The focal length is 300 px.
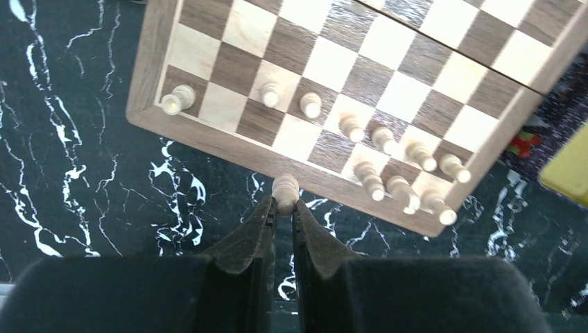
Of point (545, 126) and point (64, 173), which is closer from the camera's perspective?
point (545, 126)

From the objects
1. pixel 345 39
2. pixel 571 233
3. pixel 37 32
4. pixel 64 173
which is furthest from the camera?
pixel 571 233

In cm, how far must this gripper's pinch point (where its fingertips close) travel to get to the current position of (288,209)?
1.5

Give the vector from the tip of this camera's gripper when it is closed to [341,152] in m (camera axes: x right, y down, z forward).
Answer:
(0.045, -0.031, 0.092)

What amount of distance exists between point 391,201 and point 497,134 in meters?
0.097

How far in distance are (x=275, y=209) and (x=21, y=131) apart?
270 millimetres

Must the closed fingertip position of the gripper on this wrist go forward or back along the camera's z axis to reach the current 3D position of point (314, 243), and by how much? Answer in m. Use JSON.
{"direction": "back", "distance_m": 0.061}

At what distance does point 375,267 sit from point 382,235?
292 mm

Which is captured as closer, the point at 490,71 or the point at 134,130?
the point at 490,71

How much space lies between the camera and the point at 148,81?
21.9 cm

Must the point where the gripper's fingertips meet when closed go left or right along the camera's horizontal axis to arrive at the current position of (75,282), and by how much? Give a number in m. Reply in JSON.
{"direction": "left", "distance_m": 0.020}

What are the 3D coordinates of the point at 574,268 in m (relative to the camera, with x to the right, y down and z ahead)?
(0.312, 0.108, 0.324)

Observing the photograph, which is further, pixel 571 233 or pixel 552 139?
pixel 571 233

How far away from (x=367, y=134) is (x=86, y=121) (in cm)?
23.8

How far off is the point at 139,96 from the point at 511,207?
35.0 cm

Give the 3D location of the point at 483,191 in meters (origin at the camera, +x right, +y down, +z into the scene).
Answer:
(0.187, 0.021, 0.284)

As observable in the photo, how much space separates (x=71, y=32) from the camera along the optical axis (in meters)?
0.228

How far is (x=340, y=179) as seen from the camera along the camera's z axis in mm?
252

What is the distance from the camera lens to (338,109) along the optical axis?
0.745ft

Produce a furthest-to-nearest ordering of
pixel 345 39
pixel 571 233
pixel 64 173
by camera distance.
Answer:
pixel 571 233 > pixel 64 173 > pixel 345 39

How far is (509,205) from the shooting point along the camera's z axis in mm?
291

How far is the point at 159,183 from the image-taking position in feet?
0.924

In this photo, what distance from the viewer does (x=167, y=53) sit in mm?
211

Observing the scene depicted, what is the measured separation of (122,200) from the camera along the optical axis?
28.9cm

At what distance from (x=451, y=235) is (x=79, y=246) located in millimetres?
389

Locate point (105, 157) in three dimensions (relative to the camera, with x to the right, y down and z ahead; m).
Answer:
(-0.167, -0.011, 0.271)

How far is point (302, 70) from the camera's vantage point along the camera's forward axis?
21.5 cm
